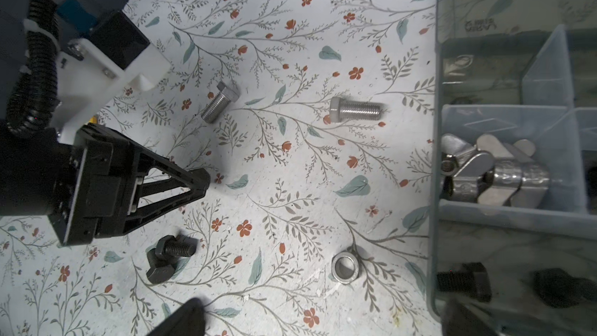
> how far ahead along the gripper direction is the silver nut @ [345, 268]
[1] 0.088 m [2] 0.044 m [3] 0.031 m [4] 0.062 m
[1]
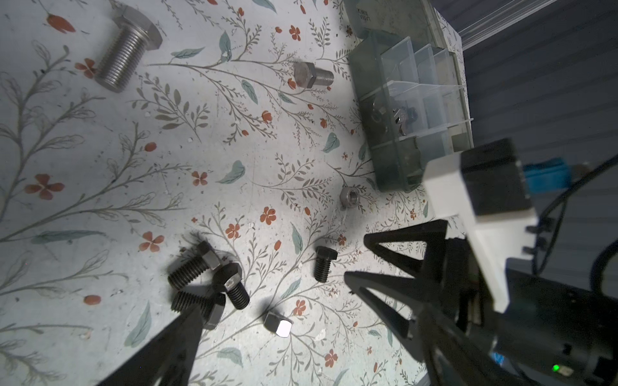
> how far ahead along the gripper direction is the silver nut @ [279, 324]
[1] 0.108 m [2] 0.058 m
[2]
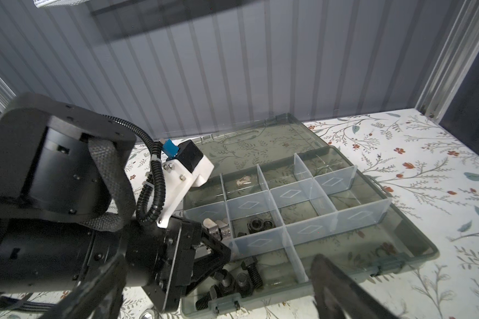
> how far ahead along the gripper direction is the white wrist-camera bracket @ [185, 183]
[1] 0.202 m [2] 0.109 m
[2]
